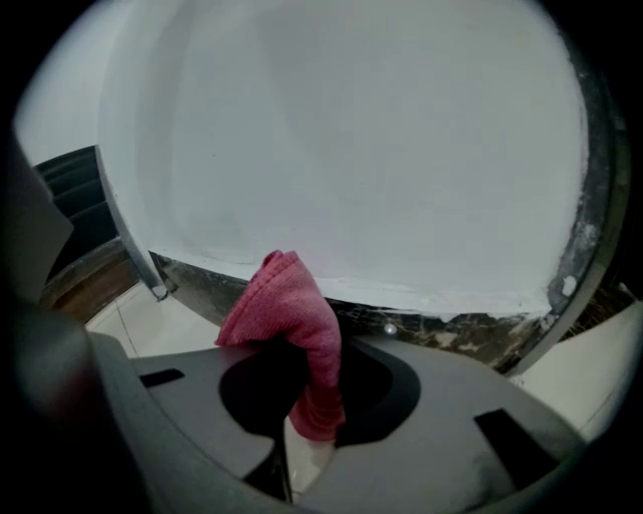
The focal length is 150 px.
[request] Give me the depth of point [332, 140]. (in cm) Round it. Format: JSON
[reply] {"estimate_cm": 7}
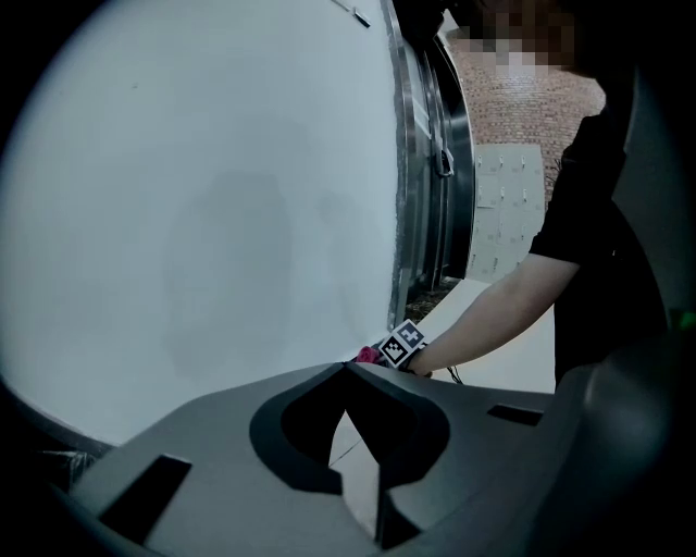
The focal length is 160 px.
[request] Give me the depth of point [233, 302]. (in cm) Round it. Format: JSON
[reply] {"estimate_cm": 21}
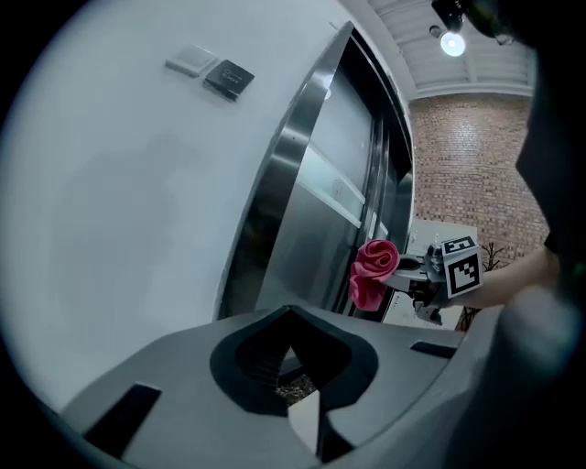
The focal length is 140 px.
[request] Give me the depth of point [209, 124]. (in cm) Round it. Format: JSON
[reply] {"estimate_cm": 20}
